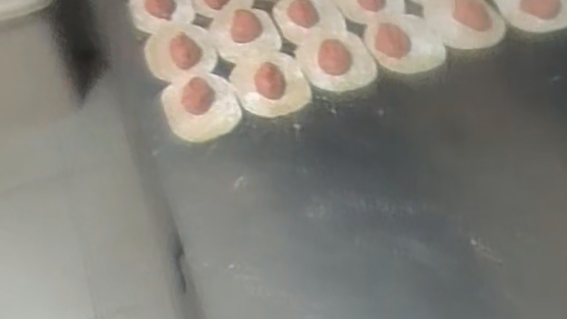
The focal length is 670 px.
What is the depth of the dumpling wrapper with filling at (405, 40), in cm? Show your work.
Edges: (365, 44), (444, 45)
True span ≈ 8.4 cm
Apparent span = sqrt((444 - 365)^2 + (45 - 44)^2) = 79 px
Distance = focal length * true span / apparent span = 670 * 8.4 / 79 = 71.2 cm
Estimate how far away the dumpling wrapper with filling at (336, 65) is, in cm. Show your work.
Edges: (297, 61), (375, 61)
True span ≈ 8.2 cm
Apparent span = 375 - 297 = 78 px
Distance = focal length * true span / apparent span = 670 * 8.2 / 78 = 70.4 cm
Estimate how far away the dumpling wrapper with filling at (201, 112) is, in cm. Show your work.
Edges: (161, 108), (241, 108)
True span ≈ 8.0 cm
Apparent span = 241 - 161 = 80 px
Distance = focal length * true span / apparent span = 670 * 8.0 / 80 = 67.0 cm
